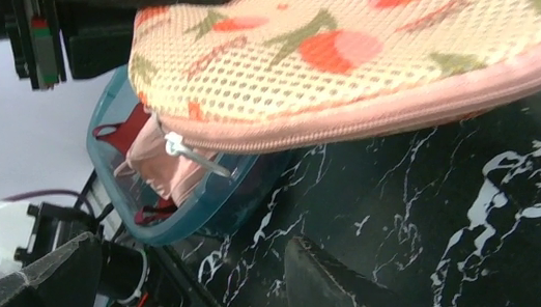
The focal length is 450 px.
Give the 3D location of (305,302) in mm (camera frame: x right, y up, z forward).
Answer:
(9, -39, 118)

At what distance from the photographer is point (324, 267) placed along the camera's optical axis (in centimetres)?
11.1

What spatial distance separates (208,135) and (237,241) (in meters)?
0.315

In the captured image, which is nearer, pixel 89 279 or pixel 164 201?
pixel 89 279

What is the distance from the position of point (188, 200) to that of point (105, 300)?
27.8 cm

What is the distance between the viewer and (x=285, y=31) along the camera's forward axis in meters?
0.148

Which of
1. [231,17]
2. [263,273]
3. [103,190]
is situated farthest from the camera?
[103,190]

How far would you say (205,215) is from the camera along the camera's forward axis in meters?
0.354

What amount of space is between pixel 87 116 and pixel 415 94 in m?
0.694

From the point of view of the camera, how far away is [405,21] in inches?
5.51

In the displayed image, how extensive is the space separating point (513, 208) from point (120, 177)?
38.7 cm

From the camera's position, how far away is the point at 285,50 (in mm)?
133

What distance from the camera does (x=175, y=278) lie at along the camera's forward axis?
0.470m

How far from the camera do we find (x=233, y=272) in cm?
41.0

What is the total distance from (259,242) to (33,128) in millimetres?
470

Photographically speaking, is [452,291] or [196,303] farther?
[196,303]

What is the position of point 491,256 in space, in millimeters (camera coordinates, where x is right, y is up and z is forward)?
(125, -59, 268)

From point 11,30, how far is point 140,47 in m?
0.070

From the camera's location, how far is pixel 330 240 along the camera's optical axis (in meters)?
0.352

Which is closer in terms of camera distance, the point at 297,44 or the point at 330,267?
the point at 330,267

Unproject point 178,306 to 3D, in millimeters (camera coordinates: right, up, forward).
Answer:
(-93, -155, 437)

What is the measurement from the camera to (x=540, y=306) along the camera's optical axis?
0.242 m

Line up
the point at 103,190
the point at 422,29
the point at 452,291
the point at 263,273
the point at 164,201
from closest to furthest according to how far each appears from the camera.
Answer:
1. the point at 422,29
2. the point at 452,291
3. the point at 263,273
4. the point at 164,201
5. the point at 103,190
